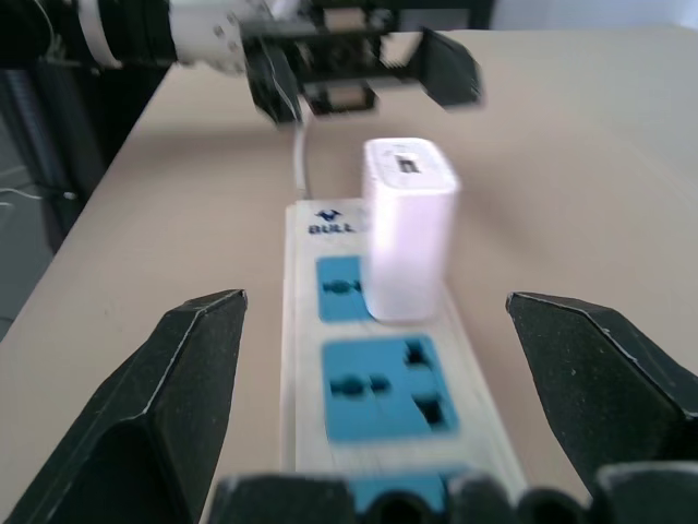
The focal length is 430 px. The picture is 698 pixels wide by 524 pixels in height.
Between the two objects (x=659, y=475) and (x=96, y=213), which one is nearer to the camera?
(x=659, y=475)

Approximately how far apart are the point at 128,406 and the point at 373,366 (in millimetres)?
95

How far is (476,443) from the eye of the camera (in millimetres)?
127

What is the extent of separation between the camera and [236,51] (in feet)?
0.95

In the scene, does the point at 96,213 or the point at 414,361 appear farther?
the point at 96,213

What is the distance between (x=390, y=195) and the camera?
0.13 m

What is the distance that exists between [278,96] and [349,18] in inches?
2.64

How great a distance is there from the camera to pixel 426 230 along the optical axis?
135 millimetres

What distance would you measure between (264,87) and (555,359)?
6.40 inches

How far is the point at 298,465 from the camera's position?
121 mm

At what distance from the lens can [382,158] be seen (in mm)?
144

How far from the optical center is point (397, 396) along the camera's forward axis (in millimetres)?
136

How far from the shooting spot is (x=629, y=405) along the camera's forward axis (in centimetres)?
6.5

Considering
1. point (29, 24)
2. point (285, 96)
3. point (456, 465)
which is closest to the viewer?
point (456, 465)

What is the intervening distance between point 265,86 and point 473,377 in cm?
14.7

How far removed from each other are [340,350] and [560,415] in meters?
0.08

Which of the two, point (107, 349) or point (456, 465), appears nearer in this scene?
point (456, 465)

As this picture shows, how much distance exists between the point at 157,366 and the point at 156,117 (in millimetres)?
387

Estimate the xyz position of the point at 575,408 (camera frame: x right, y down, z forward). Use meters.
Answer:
(0.042, 0.027, 0.077)

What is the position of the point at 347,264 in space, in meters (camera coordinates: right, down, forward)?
(0.002, 0.001, 0.181)

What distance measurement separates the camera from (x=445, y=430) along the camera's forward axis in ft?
0.42

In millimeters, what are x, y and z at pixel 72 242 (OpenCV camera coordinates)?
(-158, -11, 249)

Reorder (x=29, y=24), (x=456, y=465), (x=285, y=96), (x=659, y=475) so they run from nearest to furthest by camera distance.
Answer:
(x=659, y=475)
(x=456, y=465)
(x=285, y=96)
(x=29, y=24)
